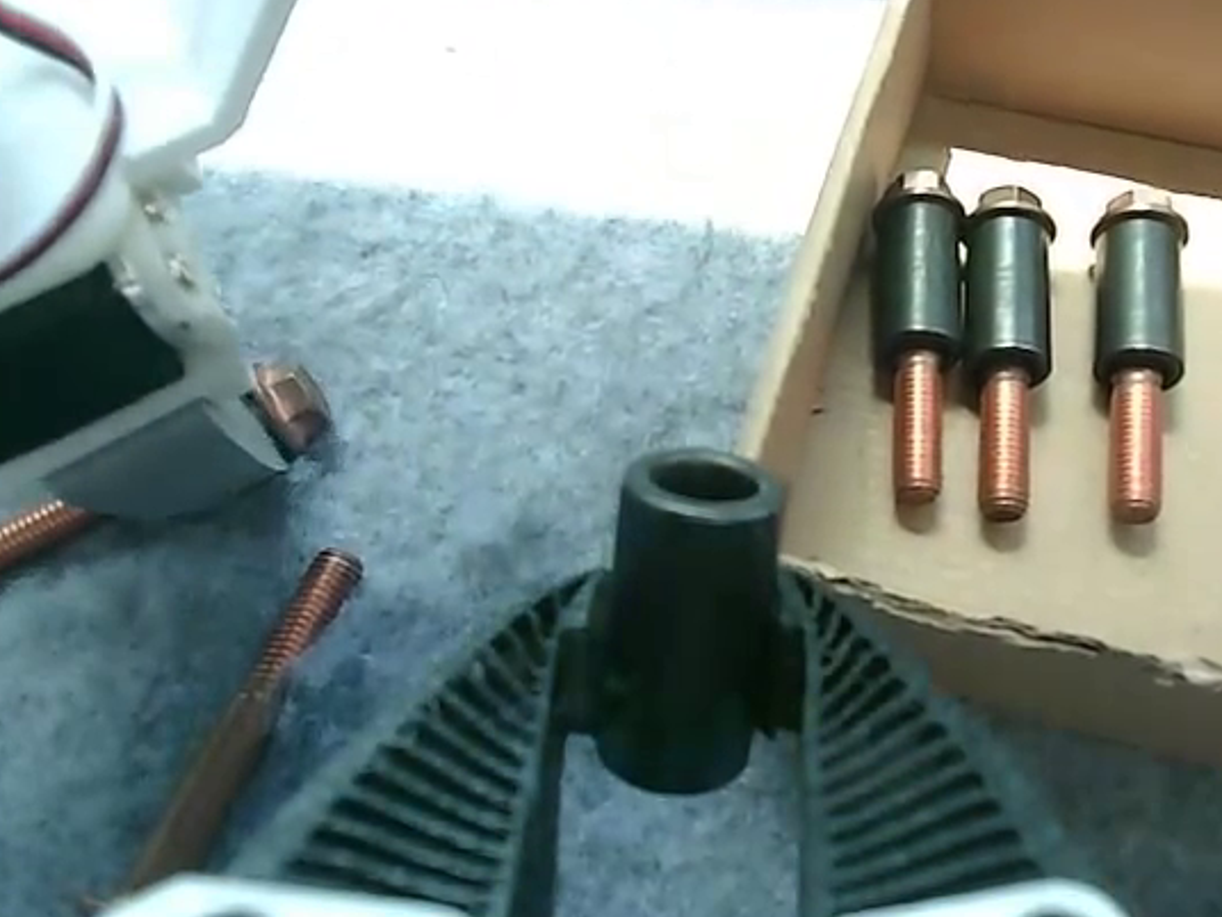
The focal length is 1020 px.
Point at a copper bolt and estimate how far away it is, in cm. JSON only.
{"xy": [1136, 436], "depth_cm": 20.2}
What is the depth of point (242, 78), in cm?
12.2
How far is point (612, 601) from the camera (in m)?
0.114
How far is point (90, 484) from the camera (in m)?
0.165
